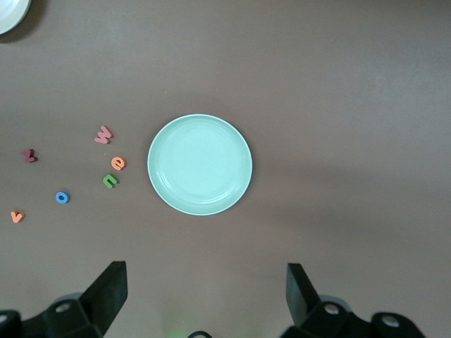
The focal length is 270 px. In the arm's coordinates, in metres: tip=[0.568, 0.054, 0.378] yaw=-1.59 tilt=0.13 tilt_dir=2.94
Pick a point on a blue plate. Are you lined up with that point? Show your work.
Blue plate: pixel (199, 160)
Spot straight below the gripper: (224, 153)
Error right in the image ≈ -0.049 m
Error up in the image ≈ -0.013 m
Image right, in the arm's axes = (cos(yaw), sin(yaw)) = (cos(-1.59), sin(-1.59)) = (-0.019, -1.000)
Image up, in the arm's axes = (-sin(yaw), cos(yaw)) = (1.000, -0.019)
Move = error right × image right + error up × image up = -0.049 × (-0.019, -1.000) + (-0.013) × (1.000, -0.019) = (-0.012, 0.049) m
New position = tip + move = (0.568, 0.054) + (-0.012, 0.049) = (0.556, 0.103) m
Length of the move = √((-0.012)² + 0.049²) = 0.050 m
Lined up (within 0.02 m)? 0.050 ≥ 0.02, so no
